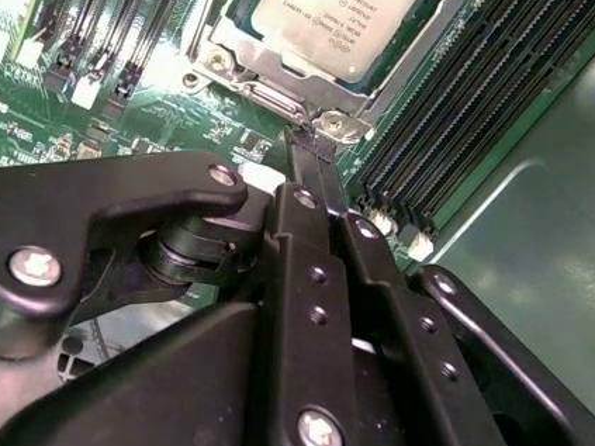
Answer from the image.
**Question:** Is it more than 8.6 cm from the camera to the cpu at (343, 0)?
**Answer:** Yes.

**Question:** Is it more than 34 cm from the camera to the cover at (234, 34)?
**Answer:** No.

**Question:** Is it more than 42 cm from the camera to the spot at (246, 110)?
**Answer:** No.

**Question:** Is it more than 20 cm from the camera to the spot at (436, 284)?
**Answer:** No.

**Question:** Is it more than 8 cm from the camera to the spot at (445, 14)?
**Answer:** Yes.

**Question:** Is it more than 40 cm from the camera to the spot at (235, 40)?
**Answer:** No.

**Question:** The spot at (476, 193) — depth? Round it.
**Answer:** Roughly 22 cm.

